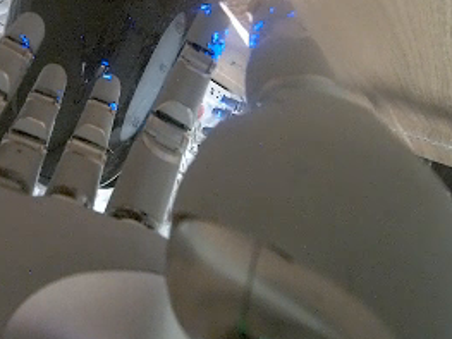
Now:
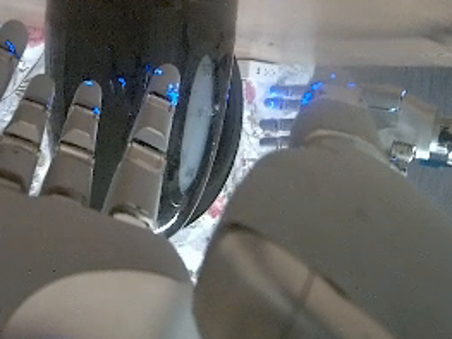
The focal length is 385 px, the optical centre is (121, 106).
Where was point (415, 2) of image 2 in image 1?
[372, 46]
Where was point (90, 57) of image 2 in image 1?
out of view
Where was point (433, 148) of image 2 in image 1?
hidden
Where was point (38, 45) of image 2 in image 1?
out of view
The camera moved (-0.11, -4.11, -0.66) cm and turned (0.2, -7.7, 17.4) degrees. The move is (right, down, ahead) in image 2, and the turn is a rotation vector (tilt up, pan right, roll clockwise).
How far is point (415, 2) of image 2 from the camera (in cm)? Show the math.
Same point in image 1: (372, 46)
Lens distortion: small, but non-square pixels can throw off triangulation
Estimated depth ≈ 32.4 cm
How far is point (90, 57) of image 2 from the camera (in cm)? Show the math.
Same point in image 1: out of view, so can't triangulate
Estimated depth ≈ 26.6 cm
